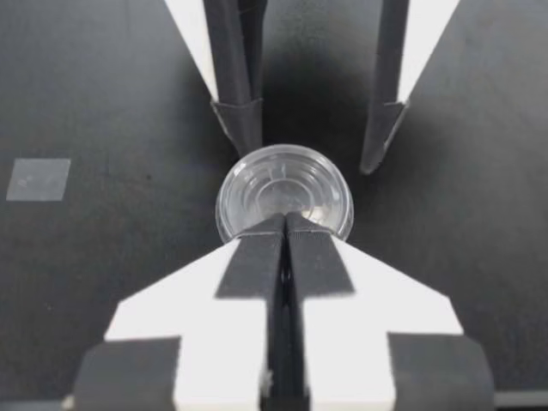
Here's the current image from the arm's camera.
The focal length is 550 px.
depth of the surface at 437,72:
23.6 cm
the surface at 160,262 depth estimate:
20.7 cm
the surface at 58,350 z-depth:
19.7 cm
depth to the surface at 436,252:
20.5 cm
the surface at 435,207 depth value:
21.2 cm
spatial distance the surface at 435,207 to the surface at 160,262:
10.8 cm
range to the surface at 160,230:
21.2 cm
